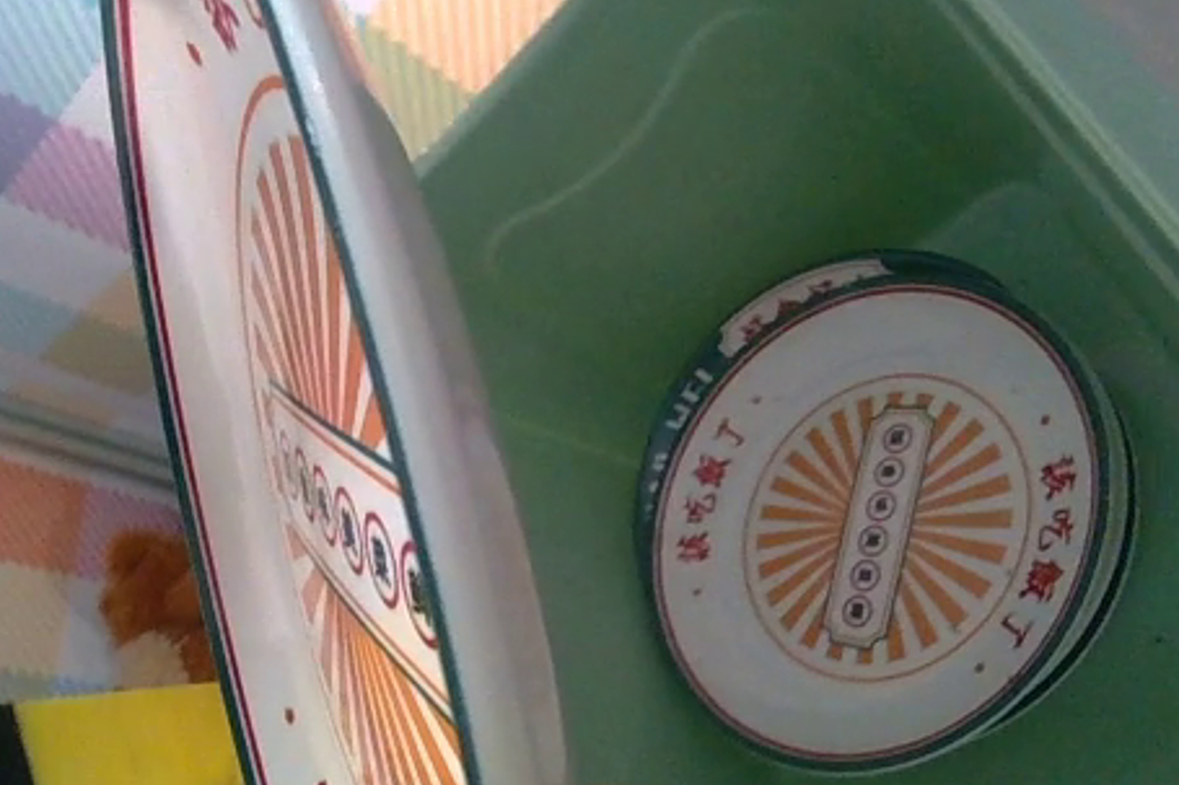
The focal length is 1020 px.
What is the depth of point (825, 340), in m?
0.390
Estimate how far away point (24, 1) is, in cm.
50.7
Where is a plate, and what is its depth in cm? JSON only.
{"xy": [882, 527], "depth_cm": 35.5}
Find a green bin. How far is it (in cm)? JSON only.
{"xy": [814, 66], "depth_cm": 35.5}
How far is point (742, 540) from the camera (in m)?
0.400
